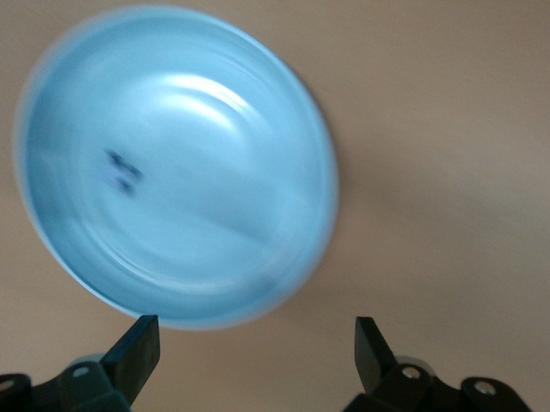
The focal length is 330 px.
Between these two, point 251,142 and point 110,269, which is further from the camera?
point 110,269

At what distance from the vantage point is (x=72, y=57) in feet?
0.638

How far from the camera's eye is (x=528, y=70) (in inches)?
7.62

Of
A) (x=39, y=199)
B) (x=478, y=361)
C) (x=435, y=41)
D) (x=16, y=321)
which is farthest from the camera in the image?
(x=16, y=321)

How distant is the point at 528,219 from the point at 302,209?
149 mm

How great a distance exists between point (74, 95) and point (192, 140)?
0.255ft

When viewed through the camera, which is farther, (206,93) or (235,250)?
(235,250)

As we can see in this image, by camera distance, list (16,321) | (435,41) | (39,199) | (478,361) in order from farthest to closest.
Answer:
(16,321) → (478,361) → (39,199) → (435,41)

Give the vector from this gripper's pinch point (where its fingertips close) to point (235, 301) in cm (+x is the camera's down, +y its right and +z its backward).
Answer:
(0.2, -2.0, -6.9)

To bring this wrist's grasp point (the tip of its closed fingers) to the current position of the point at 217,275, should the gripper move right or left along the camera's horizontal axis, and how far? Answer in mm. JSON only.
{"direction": "left", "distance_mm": 33}

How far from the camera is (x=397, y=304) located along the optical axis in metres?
0.243

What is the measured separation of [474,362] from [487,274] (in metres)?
0.075

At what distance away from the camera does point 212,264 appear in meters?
0.240

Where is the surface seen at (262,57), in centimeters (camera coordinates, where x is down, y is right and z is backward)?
(-8.5, -0.8, -18.4)

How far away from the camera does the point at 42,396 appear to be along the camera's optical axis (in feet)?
0.328

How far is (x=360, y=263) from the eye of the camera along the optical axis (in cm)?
23.6

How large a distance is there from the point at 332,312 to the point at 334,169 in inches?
4.30

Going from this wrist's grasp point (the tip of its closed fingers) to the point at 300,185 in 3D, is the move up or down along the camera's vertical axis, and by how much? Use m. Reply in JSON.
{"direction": "up", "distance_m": 0.077}

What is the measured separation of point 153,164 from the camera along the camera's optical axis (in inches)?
8.84

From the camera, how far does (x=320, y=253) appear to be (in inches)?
9.23

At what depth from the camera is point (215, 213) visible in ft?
0.755

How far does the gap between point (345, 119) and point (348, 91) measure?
1.7 centimetres

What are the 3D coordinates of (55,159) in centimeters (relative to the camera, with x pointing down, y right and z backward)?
(-3.4, -14.8, -22.0)

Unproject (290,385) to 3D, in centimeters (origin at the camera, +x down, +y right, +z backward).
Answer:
(14.5, 1.1, -27.2)

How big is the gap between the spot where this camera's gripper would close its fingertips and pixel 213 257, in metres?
0.087

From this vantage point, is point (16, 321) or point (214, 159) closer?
point (214, 159)
